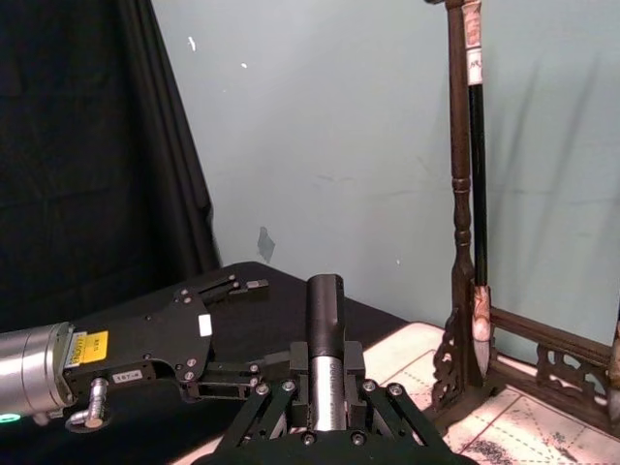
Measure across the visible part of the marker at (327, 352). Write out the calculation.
Actual span ~ 1.4 cm
Endpoints: (308, 353), (343, 352)
Span in the image = sqrt((343 - 308)**2 + (353 - 352)**2) = 35 px
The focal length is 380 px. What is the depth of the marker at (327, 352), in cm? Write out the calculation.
Distance from the camera = focal length * actual span / span in the image = 380 * 1.4 / 35 = 15.2 cm
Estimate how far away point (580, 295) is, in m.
0.345
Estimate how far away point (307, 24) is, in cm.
52.2
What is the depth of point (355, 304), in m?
0.550
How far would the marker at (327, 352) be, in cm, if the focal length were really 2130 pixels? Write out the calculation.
Distance from the camera = focal length * actual span / span in the image = 2130 * 1.4 / 35 = 85.2 cm
